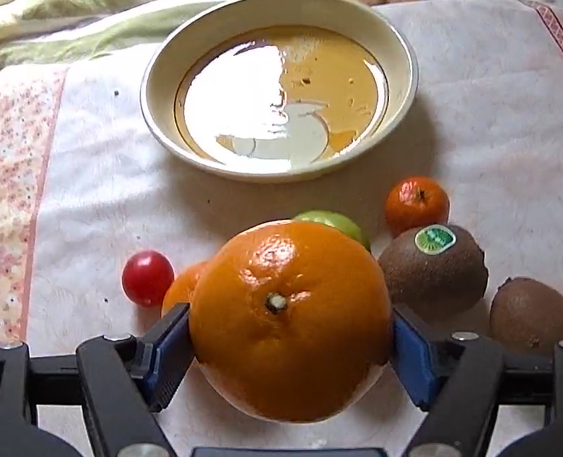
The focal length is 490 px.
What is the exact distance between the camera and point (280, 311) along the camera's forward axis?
113mm

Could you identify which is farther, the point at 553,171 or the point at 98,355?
the point at 553,171

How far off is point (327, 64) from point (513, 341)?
250 mm

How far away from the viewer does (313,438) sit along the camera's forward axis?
0.243m

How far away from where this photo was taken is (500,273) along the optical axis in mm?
278

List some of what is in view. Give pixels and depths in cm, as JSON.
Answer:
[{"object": "stickered kiwi", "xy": [433, 261], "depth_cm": 24.3}, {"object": "cream dish", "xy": [397, 54], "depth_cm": 34.5}, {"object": "tangerine", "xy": [415, 204], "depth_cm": 27.6}, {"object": "tomato", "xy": [147, 276], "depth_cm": 27.6}]

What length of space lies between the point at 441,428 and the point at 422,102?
32.2 cm

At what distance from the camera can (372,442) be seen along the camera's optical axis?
0.238m

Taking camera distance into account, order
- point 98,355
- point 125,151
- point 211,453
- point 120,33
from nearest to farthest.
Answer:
point 211,453 → point 98,355 → point 125,151 → point 120,33

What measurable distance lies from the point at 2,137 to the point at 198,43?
0.193m

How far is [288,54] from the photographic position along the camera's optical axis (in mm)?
383

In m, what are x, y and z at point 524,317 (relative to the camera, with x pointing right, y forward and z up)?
(0.124, 0.231, -0.047)

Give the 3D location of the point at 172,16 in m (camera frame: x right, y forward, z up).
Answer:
(-0.171, 0.709, 0.327)

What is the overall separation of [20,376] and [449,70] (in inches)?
14.79

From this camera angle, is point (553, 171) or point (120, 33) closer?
point (553, 171)

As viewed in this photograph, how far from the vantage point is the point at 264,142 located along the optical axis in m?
0.339

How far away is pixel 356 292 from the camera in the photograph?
0.117 metres

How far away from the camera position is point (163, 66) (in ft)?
1.186
